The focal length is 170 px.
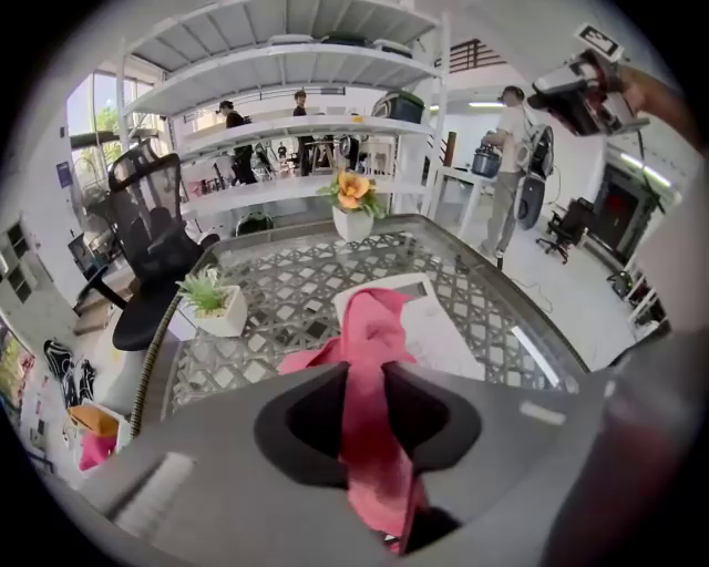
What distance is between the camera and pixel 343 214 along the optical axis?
0.307 meters

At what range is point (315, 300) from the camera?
24.8cm

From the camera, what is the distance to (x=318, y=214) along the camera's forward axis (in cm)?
164.6

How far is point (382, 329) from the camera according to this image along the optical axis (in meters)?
0.127

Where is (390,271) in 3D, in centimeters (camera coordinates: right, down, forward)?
(6.0, -1.8, 29.9)

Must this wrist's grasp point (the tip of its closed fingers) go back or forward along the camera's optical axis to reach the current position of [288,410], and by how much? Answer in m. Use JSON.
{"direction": "back", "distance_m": 0.056}

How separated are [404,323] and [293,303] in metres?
0.165

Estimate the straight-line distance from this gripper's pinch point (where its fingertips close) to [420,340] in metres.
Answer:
0.078

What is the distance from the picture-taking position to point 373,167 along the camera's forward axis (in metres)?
3.199

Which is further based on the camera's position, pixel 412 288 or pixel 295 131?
pixel 295 131

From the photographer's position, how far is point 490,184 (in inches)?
43.64

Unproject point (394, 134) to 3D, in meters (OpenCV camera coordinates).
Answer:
(0.332, -1.319, 1.184)

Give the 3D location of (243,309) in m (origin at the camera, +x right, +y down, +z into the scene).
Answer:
(-0.149, 0.037, 0.190)

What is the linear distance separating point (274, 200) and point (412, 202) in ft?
4.135

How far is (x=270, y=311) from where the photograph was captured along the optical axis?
229mm

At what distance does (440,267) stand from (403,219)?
22.5 cm

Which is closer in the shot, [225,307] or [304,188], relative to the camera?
[225,307]

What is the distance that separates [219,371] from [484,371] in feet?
1.060

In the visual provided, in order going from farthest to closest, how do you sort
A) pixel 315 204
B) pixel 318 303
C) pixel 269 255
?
1. pixel 315 204
2. pixel 269 255
3. pixel 318 303

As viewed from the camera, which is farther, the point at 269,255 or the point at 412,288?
the point at 269,255

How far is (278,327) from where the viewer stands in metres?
0.210

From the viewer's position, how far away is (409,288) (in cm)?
19.3

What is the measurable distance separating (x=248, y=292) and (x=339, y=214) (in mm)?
227

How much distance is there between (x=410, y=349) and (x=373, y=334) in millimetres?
58

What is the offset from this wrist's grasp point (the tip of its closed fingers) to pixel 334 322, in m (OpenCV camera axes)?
(-0.040, 0.002, 0.109)

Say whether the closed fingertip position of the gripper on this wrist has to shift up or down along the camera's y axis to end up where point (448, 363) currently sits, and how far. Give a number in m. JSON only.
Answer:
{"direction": "down", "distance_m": 0.030}

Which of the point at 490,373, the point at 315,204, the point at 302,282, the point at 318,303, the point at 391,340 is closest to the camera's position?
the point at 391,340
